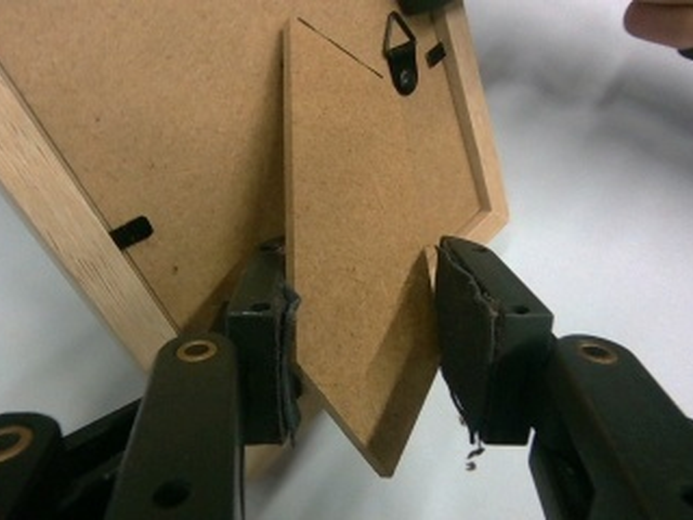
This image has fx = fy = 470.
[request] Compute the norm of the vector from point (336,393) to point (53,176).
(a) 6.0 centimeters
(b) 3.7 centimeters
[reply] a
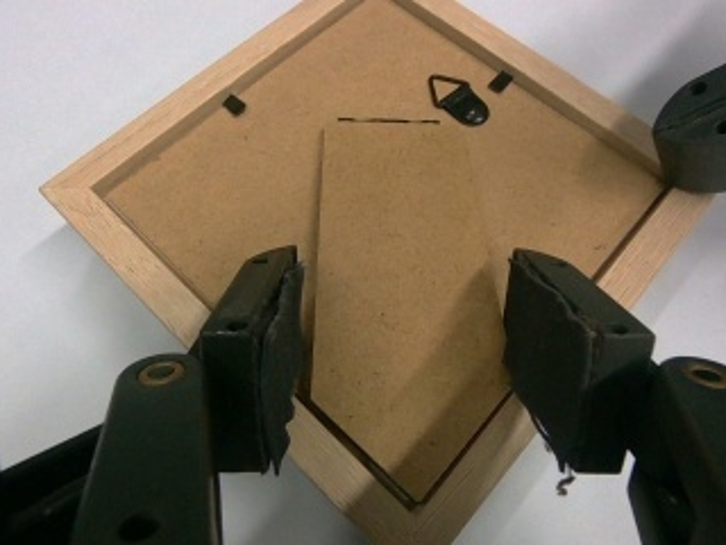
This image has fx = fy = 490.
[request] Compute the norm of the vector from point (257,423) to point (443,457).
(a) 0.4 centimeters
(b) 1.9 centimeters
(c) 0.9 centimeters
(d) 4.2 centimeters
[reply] d
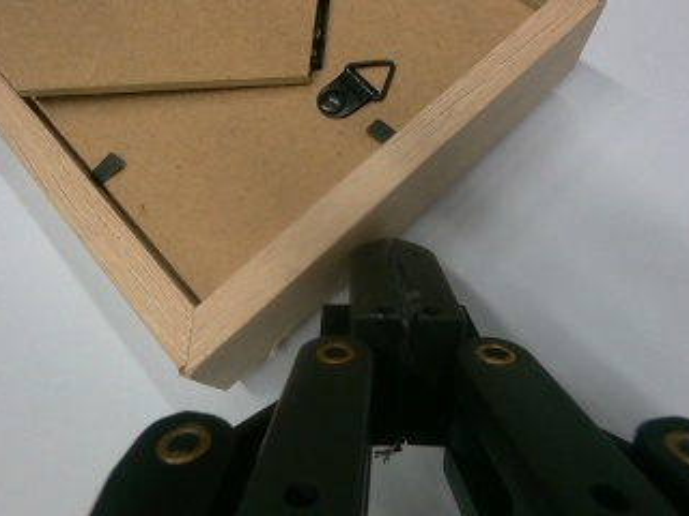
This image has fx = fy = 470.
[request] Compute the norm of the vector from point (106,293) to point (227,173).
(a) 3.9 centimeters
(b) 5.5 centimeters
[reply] b
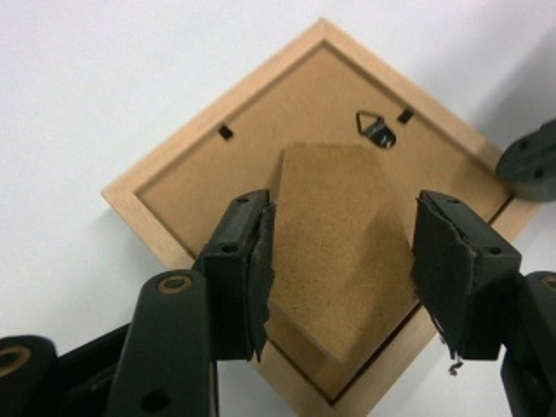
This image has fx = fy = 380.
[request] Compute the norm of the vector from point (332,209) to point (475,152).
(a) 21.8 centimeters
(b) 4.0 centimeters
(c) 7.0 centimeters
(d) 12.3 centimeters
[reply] c
